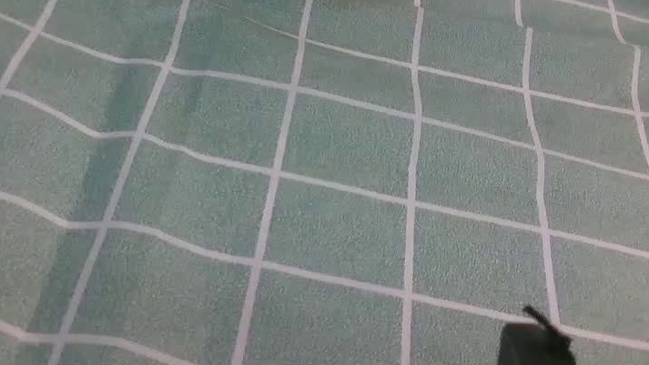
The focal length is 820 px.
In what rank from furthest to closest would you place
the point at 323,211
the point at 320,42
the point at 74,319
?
1. the point at 320,42
2. the point at 323,211
3. the point at 74,319

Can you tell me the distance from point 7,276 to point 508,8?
0.259 m

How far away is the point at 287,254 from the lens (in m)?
0.246

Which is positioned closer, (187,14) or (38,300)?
(38,300)

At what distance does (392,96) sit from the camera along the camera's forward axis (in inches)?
12.24

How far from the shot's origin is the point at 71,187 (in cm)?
23.7

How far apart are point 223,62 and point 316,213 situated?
2.71 inches

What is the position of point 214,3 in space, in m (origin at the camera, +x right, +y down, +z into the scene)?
(-0.042, -0.069, 0.315)

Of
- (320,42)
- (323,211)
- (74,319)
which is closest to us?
(74,319)

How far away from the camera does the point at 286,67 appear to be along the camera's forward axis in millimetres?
301

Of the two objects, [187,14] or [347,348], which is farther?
[187,14]

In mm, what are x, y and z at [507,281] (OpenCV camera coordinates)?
(59, 32, 267)

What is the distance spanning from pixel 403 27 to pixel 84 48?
0.132m

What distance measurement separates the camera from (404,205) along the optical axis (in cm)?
27.6

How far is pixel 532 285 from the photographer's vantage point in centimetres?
26.9

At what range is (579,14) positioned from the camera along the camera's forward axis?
0.392 meters

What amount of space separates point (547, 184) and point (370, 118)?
0.231ft

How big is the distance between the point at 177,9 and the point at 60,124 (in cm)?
7.3

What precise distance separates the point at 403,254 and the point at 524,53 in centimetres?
13.8

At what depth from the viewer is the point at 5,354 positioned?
19.7 centimetres

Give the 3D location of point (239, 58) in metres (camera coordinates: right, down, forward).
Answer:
(-0.030, -0.045, 0.295)

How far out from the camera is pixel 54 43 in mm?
275
